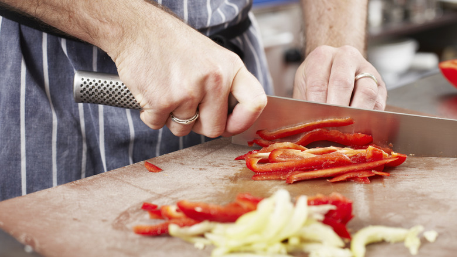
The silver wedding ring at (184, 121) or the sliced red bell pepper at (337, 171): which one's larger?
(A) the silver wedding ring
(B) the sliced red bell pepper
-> B
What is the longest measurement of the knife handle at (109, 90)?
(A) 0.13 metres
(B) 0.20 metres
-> A
